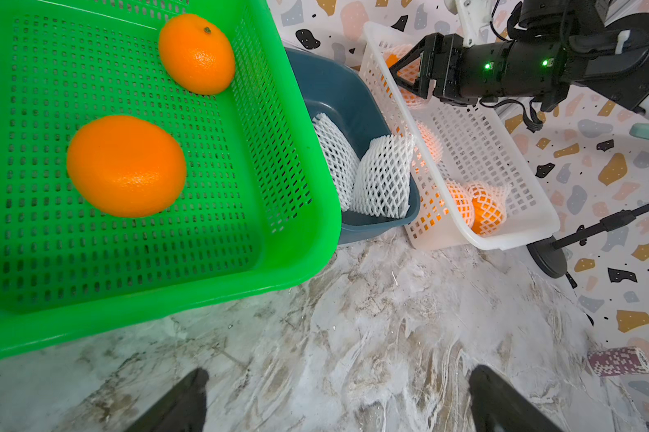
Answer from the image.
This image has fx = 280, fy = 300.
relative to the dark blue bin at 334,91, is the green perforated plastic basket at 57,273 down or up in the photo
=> down
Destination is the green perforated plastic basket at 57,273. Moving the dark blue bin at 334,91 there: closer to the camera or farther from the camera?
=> closer
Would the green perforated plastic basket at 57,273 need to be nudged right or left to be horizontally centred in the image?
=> right
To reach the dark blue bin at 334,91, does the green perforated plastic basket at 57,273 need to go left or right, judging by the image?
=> right
